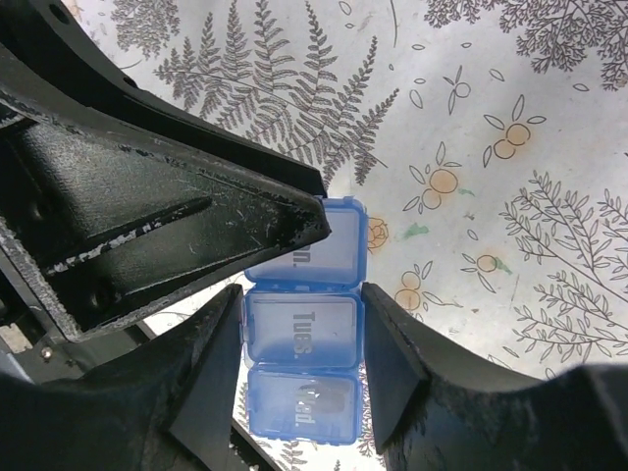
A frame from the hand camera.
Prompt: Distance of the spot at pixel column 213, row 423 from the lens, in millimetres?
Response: 97 millimetres

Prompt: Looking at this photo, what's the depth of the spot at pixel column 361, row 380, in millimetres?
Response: 141 millimetres

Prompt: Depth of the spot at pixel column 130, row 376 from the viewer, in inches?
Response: 2.8 inches

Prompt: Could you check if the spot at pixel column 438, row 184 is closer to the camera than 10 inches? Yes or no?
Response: yes

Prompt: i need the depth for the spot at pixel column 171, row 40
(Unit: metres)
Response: 0.261 metres

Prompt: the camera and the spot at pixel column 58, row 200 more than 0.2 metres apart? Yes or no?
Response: no

